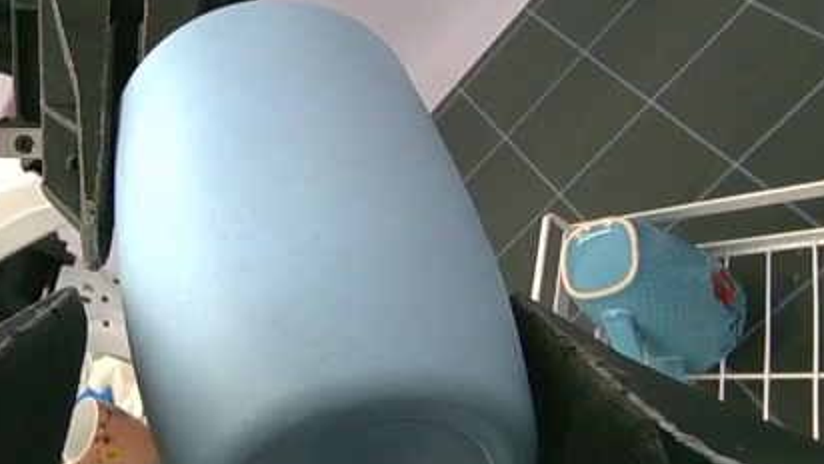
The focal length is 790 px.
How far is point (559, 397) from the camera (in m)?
0.12
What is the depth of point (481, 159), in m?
0.79
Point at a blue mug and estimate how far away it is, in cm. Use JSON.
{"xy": [667, 303], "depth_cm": 44.9}
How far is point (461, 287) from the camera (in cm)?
11.2
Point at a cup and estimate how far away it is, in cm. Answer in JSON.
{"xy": [111, 439], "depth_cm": 94.3}
